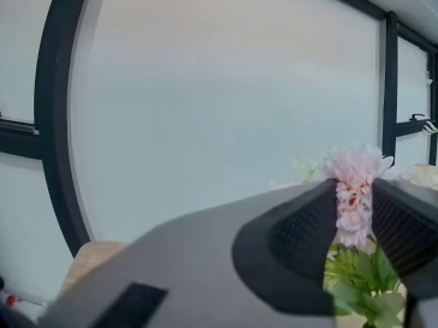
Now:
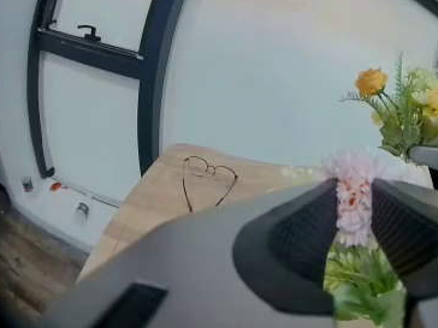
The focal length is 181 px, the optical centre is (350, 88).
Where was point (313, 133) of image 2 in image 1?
[257, 181]
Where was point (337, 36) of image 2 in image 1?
[258, 58]
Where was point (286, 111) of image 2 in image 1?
[216, 163]
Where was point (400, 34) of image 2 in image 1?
[333, 41]
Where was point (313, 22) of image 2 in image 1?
[224, 46]
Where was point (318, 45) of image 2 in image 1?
[235, 73]
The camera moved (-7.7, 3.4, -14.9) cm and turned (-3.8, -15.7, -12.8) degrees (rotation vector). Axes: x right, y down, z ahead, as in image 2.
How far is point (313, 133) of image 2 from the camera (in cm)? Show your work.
In image 1: (257, 181)
Lens distortion: too large to triangulate
Estimated depth ≈ 97.4 cm
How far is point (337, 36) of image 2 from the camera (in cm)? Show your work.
In image 1: (258, 58)
Lens distortion: too large to triangulate
Estimated depth ≈ 95.1 cm
